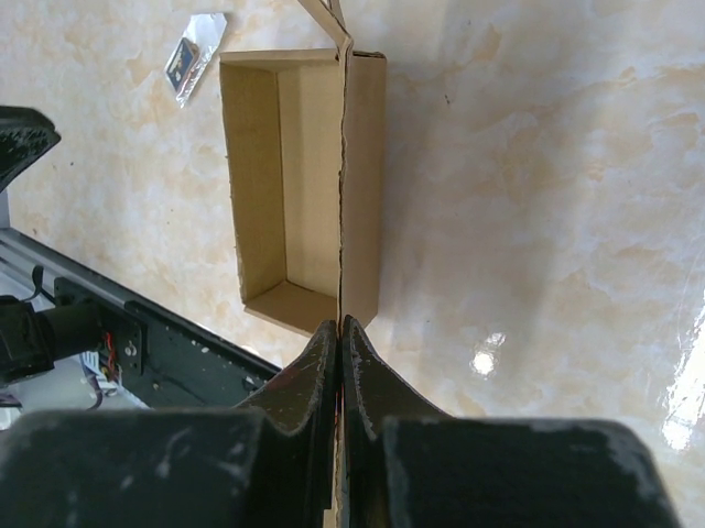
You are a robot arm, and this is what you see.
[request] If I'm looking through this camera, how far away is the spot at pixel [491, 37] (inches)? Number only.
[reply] 10.0
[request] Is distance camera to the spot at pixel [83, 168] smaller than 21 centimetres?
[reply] no
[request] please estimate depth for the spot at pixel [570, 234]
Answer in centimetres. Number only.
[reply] 25.2
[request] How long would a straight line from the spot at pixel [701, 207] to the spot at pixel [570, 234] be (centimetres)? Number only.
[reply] 6.2
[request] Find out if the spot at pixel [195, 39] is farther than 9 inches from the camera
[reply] yes
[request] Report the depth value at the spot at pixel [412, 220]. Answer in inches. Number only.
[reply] 11.9
